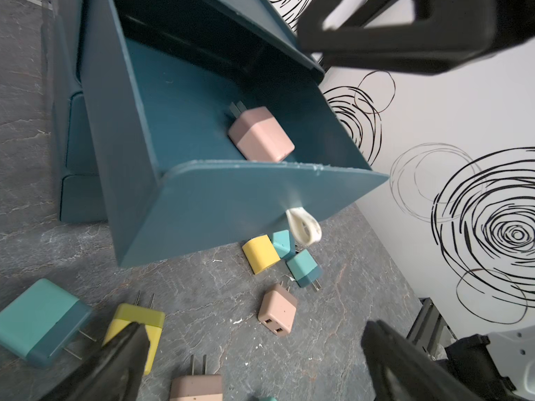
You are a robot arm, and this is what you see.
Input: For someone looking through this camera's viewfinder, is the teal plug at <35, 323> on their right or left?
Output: Left.
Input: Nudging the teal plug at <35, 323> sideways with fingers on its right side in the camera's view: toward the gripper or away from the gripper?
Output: Away from the gripper.
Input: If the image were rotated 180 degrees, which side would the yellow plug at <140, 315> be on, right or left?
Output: Right.
